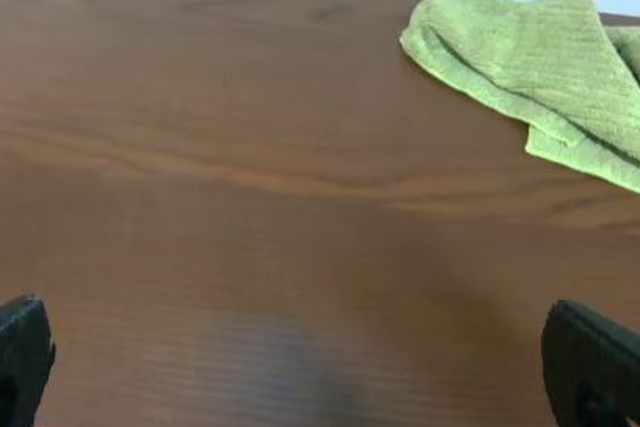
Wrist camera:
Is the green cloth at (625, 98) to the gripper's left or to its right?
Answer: Right, that's it.
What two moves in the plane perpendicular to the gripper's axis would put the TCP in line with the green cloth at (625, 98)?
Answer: Move 23.2 cm right and 4.0 cm down.
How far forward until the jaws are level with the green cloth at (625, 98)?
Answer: 26.6 cm in the pointing direction.
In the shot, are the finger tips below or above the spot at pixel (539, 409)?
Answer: The finger tips appear above the spot at pixel (539, 409) in the shot.
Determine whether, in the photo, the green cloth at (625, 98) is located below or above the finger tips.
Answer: The green cloth at (625, 98) appears above the finger tips in the photo.
